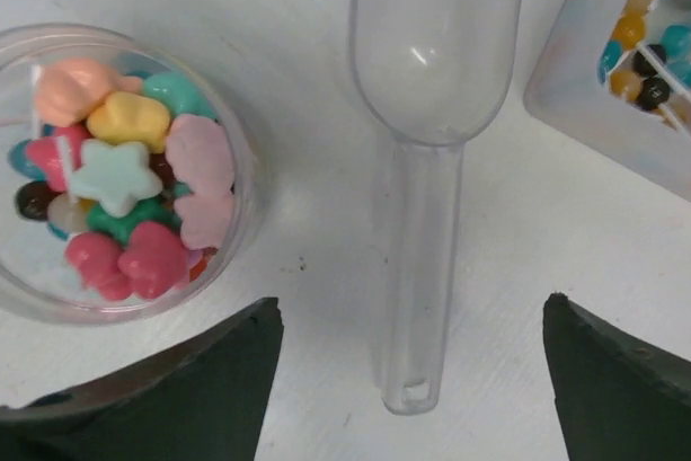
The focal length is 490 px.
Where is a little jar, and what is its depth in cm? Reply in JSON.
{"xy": [5, 269], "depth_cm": 13.4}
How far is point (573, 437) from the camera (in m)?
0.121
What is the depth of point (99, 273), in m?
0.149
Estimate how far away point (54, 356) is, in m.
0.191
